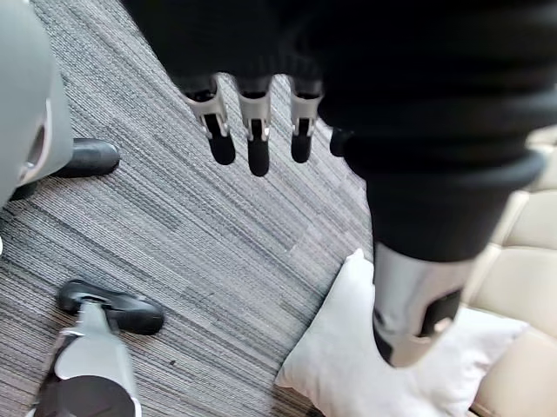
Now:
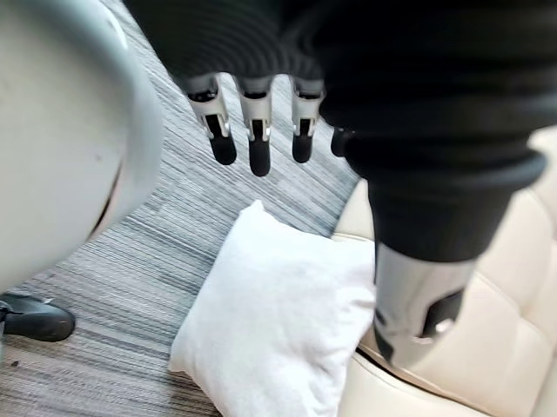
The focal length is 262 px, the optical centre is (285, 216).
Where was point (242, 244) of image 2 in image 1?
[357, 289]
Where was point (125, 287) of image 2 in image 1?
[257, 309]
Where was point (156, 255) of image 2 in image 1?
[281, 286]
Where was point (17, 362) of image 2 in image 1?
[174, 361]
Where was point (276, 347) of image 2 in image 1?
[405, 388]
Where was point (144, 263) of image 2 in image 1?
[273, 291]
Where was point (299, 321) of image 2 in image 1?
[427, 371]
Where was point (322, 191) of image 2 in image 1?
hidden
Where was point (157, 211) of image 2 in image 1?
[289, 249]
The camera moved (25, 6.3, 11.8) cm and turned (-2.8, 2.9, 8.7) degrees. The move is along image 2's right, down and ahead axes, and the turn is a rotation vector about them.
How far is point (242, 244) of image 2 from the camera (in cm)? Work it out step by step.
Match in image 1: (357, 289)
Lens distortion: small
Without the rotation = (357, 289) rotated by (2.8, -2.9, -8.7) degrees = (351, 264)
Shift in x = 351 - 242 = 109 px
Pixels from centre = 351 - 285 = 66 px
Depth = (focal length * move right - pixels from centre * move ahead) / shift = (262 * 25 - 66 * 11.8) / 109 = (6550 - 778.8) / 109 = 5771.2 / 109 = 52.9 cm
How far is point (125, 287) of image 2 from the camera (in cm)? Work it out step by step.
Match in image 1: (257, 309)
Lens distortion: small
Without the rotation = (257, 309) rotated by (2.8, -2.9, -8.7) degrees = (257, 299)
Shift in x = 257 - 125 = 132 px
Pixels from centre = 257 - 285 = -28 px
Depth = (focal length * move right - pixels from centre * move ahead) / shift = (262 * 25 - (-28) * 11.8) / 132 = (6550 - (-330.4)) / 132 = 6880.4 / 132 = 52.1 cm
